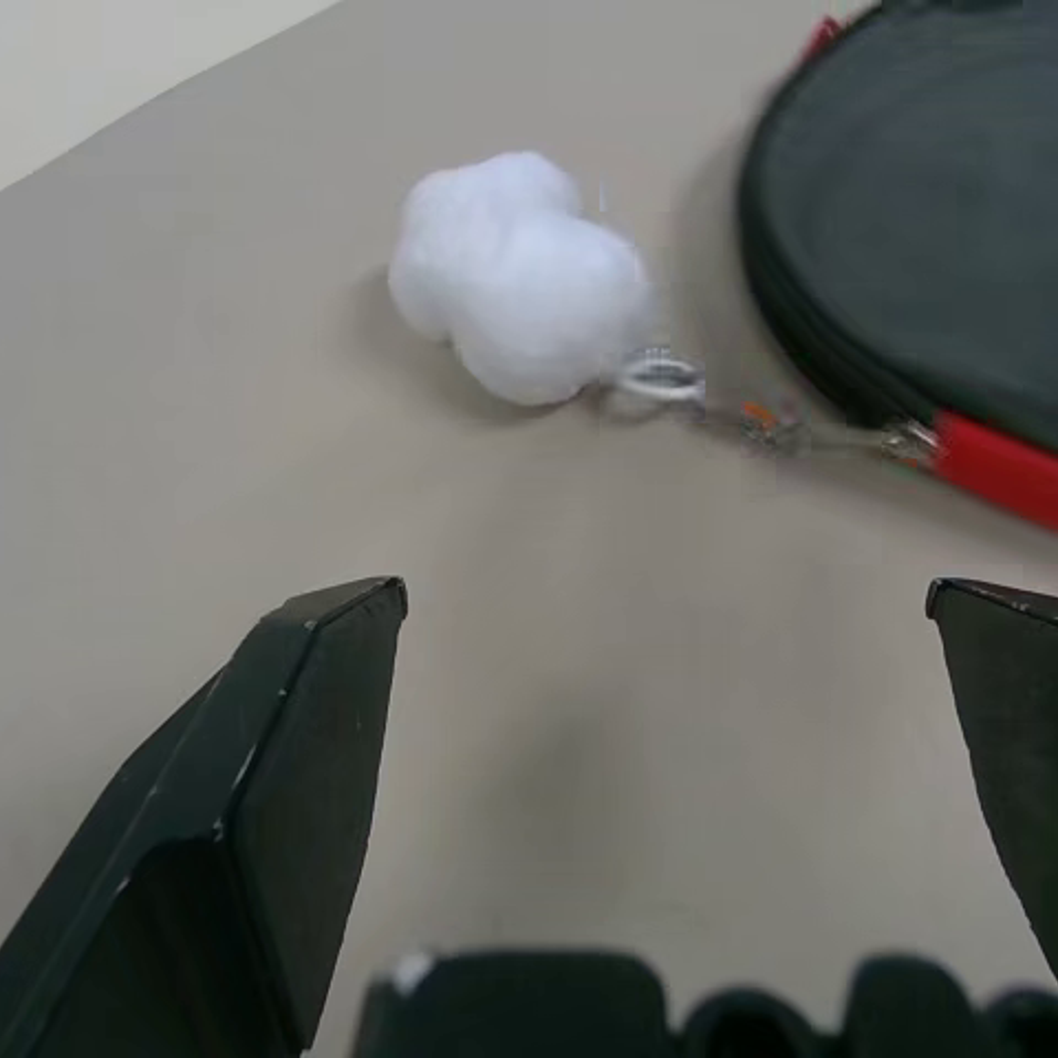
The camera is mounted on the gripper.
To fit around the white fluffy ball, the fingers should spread 40 millimeters.
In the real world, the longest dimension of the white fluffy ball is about 57 millimeters.
